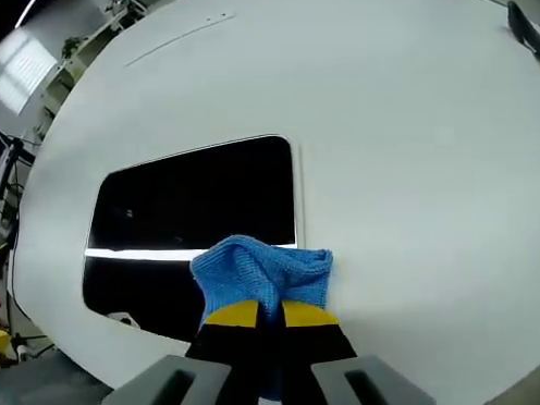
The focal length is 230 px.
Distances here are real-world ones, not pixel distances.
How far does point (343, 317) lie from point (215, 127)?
191mm

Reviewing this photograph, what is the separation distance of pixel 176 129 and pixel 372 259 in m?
0.220

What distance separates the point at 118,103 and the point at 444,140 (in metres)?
0.450

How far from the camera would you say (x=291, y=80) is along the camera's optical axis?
0.207 m

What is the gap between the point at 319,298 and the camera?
0.374 feet

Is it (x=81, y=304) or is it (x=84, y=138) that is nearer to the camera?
(x=81, y=304)

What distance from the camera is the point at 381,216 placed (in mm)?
139

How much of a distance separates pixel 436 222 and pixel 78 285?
349 mm

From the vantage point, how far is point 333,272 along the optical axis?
134 mm

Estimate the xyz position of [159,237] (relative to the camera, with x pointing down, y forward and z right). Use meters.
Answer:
(0.029, 0.171, -0.090)

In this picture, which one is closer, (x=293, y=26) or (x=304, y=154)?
(x=304, y=154)

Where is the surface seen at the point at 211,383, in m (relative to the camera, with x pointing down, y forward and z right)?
(0.051, 0.048, -0.015)

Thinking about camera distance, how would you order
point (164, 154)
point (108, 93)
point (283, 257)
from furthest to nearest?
point (108, 93) > point (164, 154) > point (283, 257)

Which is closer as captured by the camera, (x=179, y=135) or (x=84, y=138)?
(x=179, y=135)

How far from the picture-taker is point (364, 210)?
14.4 centimetres

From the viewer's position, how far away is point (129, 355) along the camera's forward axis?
0.461 ft

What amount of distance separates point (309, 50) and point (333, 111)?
0.108m

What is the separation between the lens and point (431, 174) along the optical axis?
139mm

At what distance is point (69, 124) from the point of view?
1.228 ft

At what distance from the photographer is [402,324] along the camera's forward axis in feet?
0.361

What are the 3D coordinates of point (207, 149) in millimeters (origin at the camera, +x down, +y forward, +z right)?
(-46, 191, -54)

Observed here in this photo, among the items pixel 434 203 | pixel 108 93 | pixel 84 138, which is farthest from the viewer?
pixel 108 93

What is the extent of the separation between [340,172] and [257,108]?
101 mm
